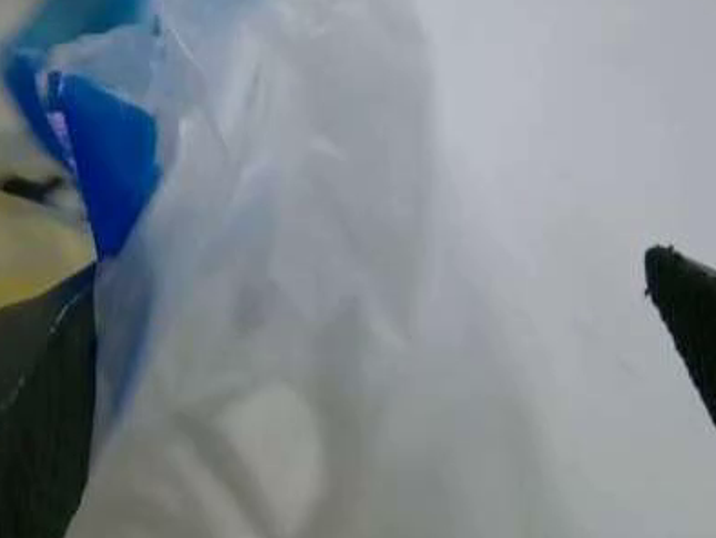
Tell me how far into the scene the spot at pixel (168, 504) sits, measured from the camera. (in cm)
29.6cm.
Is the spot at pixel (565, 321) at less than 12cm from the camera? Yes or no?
No.
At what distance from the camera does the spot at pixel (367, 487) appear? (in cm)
28.0cm.
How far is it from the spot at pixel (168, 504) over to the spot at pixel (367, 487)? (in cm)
10.2cm.
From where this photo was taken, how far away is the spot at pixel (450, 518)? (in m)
0.268m.
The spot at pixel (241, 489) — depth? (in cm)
29.5cm.
